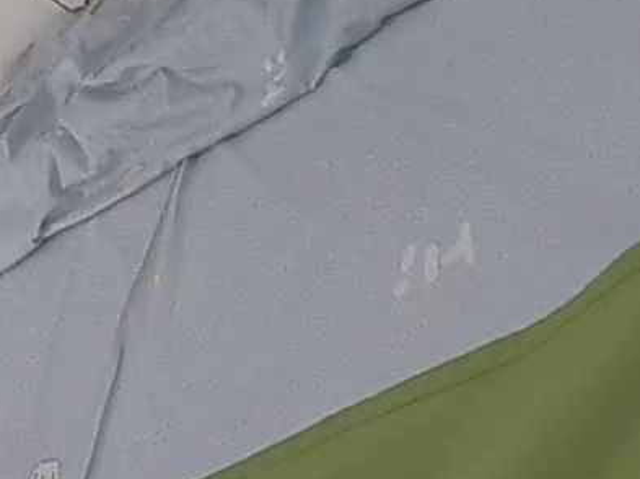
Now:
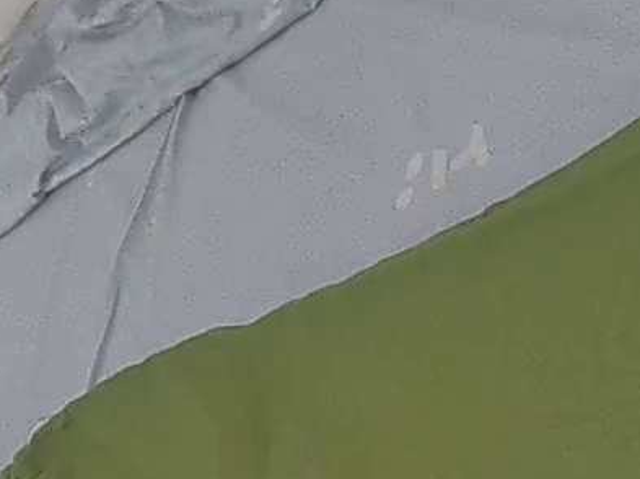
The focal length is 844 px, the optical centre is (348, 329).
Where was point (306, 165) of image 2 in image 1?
[305, 243]
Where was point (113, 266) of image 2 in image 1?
[116, 320]
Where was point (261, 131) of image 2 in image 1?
[261, 205]
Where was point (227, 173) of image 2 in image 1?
[228, 242]
